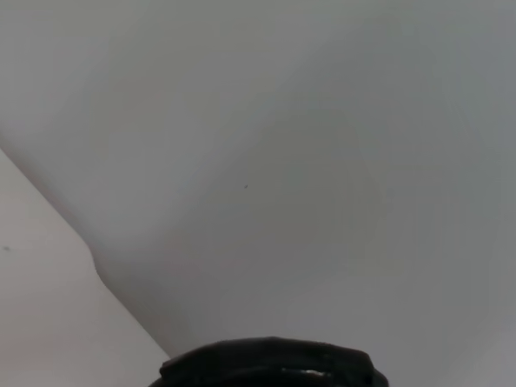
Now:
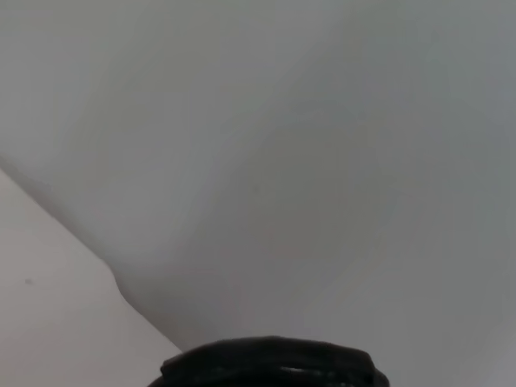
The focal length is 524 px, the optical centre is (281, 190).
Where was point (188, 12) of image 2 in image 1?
[198, 2]
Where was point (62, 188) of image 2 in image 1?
[49, 162]
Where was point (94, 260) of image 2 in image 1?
[73, 238]
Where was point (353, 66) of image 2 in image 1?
[357, 76]
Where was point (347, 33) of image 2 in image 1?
[353, 43]
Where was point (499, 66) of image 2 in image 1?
[497, 93]
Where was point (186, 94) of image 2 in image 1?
[186, 83]
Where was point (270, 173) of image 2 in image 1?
[262, 171]
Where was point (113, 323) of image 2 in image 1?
[88, 302]
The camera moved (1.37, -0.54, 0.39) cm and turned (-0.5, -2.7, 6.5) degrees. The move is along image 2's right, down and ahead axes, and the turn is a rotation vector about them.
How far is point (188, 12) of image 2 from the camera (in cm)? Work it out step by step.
Match in image 1: (198, 2)
Lens distortion: small
Corrected for the turn = (198, 2) rotated by (0.5, 2.7, -6.5) degrees = (202, 7)
Parallax in x = 202 - 188 = 14 px
Pixels from centre = 202 - 281 = -79 px
Depth = (focal length * move right - pixels from centre * move ahead) / parallax = (524 * 1.37 - (-79) * 0.39) / 14 = (717.88 - (-30.81)) / 14 = 748.69 / 14 = 53.5 cm
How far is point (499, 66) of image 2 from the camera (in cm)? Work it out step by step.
Match in image 1: (497, 93)
Lens distortion: small
Corrected for the turn = (497, 93) rotated by (0.5, 2.7, -6.5) degrees = (514, 60)
Parallax in x = 514 - 499 = 15 px
Pixels from centre = 514 - 281 = 233 px
Depth = (focal length * move right - pixels from centre * move ahead) / parallax = (524 * 1.37 - 233 * 0.39) / 15 = (717.88 - 90.87) / 15 = 627.01 / 15 = 41.8 cm
